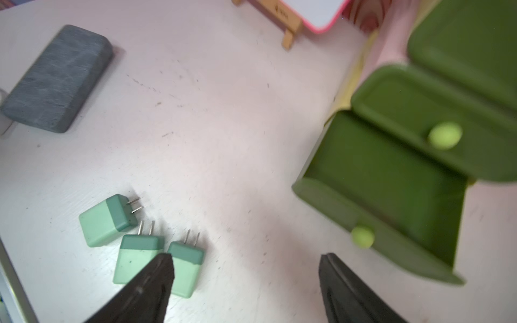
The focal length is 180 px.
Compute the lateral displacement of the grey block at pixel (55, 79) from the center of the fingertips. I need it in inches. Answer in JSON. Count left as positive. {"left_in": 11}
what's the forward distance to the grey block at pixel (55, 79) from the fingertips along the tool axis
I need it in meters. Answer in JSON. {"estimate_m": 0.22}
